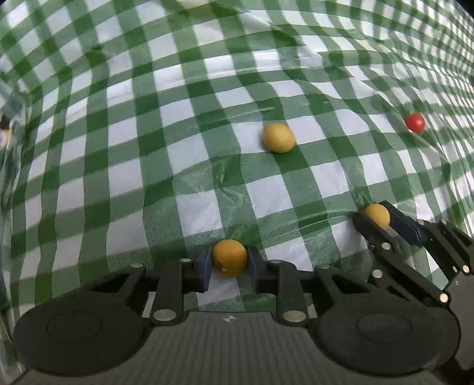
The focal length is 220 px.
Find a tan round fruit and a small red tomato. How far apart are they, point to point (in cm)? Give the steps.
Tan round fruit: at (277, 138), depth ≈ 18.4 cm
Small red tomato: at (414, 122), depth ≈ 20.4 cm
Offset in the image plane ≈ 20.9 cm
Depth offset = 20.4 - 18.4 = 2.0 cm
Straight-line distance = sqrt(offset in the image plane^2 + depth offset^2) = sqrt(20.9^2 + 2.0^2) = 21.0 cm
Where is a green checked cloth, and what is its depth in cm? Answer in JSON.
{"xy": [139, 108], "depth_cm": 21.1}
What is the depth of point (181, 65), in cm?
22.6
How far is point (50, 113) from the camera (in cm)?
20.8
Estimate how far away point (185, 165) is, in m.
0.182
